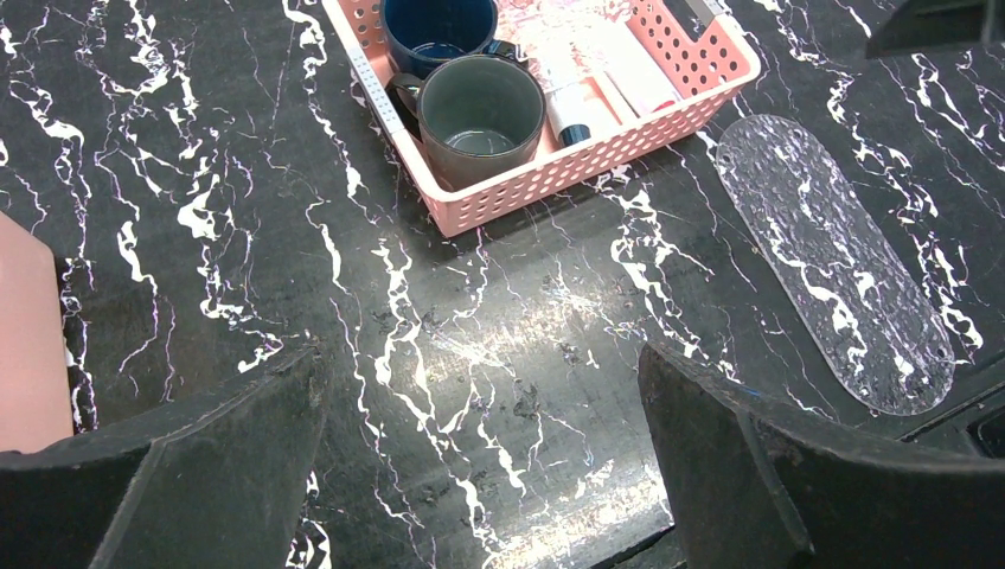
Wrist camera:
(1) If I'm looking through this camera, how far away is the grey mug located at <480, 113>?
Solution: Depth: 41.1 centimeters.
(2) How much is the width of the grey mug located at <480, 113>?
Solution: 9.4 centimeters, roughly.
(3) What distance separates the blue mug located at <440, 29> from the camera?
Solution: 43.8 centimeters.
